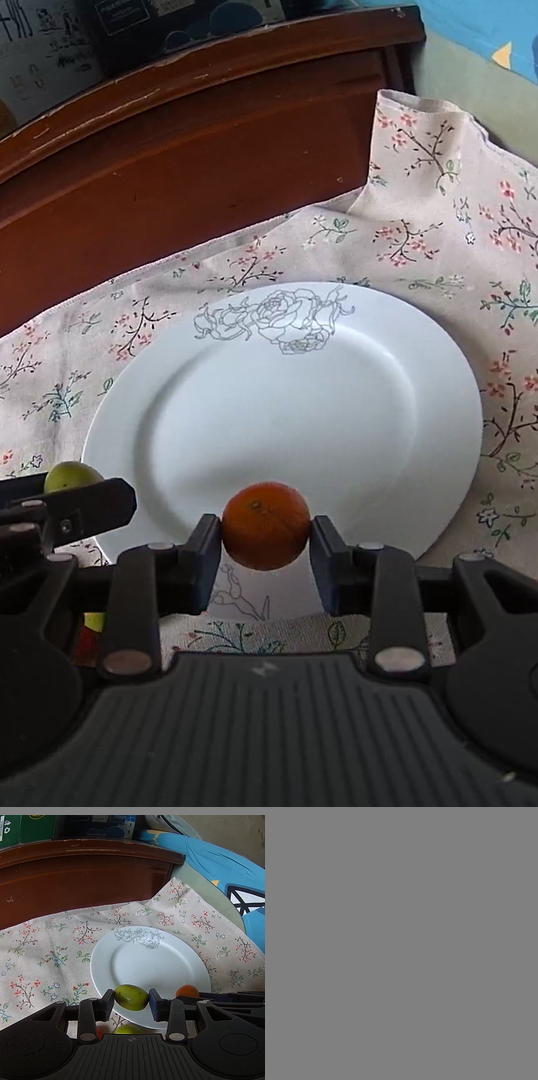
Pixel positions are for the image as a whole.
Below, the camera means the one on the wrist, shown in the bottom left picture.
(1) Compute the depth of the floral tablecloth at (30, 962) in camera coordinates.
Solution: It's roughly 20.3 centimetres from the lens.
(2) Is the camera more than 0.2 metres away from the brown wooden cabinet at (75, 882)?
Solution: yep
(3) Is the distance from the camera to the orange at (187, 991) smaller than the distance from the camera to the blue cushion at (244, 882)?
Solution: yep
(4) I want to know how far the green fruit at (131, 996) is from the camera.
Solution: Roughly 13.3 centimetres.
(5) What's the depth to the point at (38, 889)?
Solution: Around 23.0 centimetres.
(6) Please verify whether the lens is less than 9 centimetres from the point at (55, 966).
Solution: nope
